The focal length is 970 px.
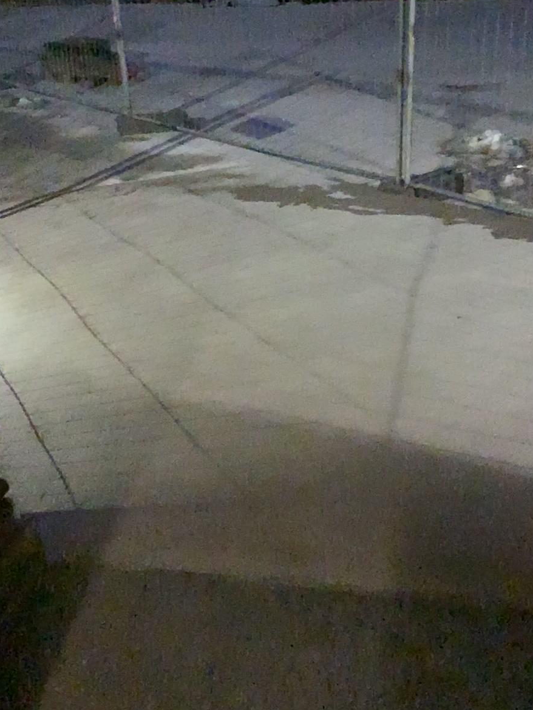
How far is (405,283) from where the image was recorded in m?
4.61

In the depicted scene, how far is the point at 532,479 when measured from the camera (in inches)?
109

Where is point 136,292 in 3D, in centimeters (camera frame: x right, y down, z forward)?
(-62, -30, 466)

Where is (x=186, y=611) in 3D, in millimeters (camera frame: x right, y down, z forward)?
(-185, 594, 2260)

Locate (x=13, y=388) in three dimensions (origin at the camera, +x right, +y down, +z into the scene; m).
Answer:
(-0.94, 0.12, 3.63)

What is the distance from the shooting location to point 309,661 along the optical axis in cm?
208

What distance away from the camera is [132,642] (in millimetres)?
2165

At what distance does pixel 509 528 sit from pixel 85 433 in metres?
1.43

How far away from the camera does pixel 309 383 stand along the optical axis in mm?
3522

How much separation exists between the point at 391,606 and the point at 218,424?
45.4 inches

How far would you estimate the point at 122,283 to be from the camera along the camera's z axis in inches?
189

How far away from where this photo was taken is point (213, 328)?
413 centimetres

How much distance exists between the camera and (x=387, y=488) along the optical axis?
2.77m

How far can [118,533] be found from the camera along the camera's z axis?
2.60 m
